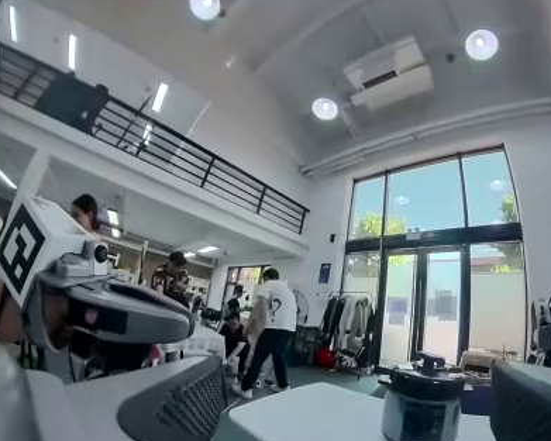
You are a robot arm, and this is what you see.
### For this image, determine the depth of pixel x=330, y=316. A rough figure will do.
4.4 metres

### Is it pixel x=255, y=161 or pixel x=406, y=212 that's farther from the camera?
pixel x=255, y=161

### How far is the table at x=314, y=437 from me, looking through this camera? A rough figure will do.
0.5 metres

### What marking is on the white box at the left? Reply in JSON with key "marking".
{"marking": "black and white square fiducial marker"}

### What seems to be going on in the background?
People working around tables

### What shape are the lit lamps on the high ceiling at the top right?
Round

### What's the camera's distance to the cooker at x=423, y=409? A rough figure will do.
0.4 metres

